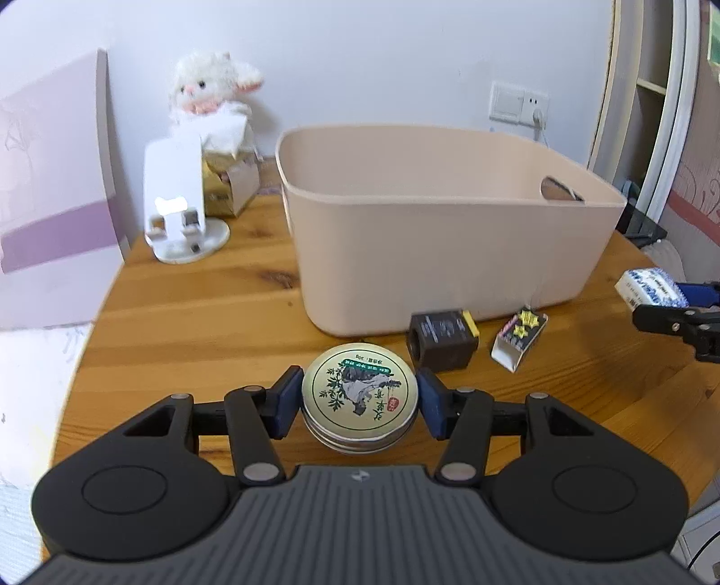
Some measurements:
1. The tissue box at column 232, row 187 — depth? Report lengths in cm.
It's about 38 cm away.
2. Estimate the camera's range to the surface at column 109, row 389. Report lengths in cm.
Somewhere near 20 cm.
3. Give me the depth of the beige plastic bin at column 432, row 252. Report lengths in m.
0.19 m, roughly.
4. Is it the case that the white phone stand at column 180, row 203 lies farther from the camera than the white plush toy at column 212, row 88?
no
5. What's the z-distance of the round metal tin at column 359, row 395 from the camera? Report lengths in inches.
5 in or so.
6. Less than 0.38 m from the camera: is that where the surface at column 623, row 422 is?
yes
